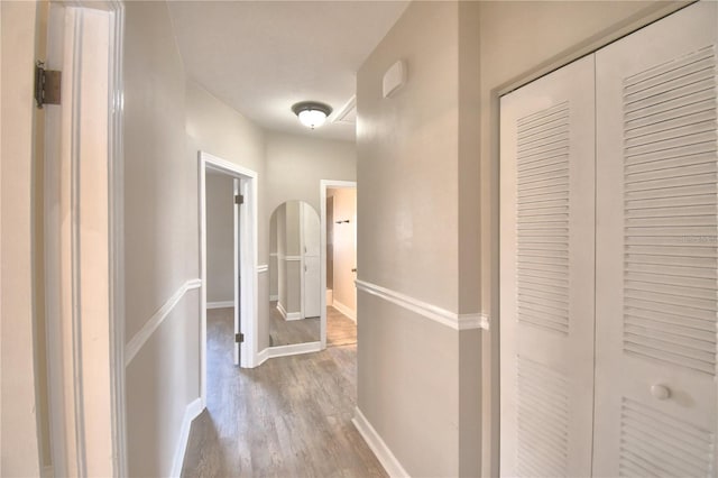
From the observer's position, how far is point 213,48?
2.06 metres

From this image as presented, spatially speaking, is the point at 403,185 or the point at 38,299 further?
the point at 403,185

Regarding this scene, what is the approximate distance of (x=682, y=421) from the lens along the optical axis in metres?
0.82

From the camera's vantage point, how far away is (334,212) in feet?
18.7

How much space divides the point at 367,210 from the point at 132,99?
1.46 metres

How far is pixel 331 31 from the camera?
190 centimetres

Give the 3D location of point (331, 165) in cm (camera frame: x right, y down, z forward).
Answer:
(-35, -95, 407)

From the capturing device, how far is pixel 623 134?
0.94 meters

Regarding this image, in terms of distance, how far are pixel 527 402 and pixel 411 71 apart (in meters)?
1.63

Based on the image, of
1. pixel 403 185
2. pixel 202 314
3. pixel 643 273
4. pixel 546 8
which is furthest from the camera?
pixel 202 314

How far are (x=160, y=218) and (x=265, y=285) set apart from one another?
219 centimetres

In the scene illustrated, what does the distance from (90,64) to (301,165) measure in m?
3.18

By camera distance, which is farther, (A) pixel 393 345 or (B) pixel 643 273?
(A) pixel 393 345

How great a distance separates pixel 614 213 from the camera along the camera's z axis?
3.19ft

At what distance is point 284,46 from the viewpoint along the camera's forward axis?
205cm

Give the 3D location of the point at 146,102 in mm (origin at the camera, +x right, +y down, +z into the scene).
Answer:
(-847, -543, 1260)

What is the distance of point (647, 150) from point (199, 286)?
2857 mm

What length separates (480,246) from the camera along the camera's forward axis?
1.38 meters

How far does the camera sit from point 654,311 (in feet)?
2.91

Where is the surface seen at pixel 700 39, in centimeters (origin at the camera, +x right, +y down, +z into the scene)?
(86, -50, 79)

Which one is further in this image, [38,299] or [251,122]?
[251,122]

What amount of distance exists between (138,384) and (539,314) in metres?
1.48

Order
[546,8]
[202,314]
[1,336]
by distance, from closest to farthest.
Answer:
[1,336] → [546,8] → [202,314]
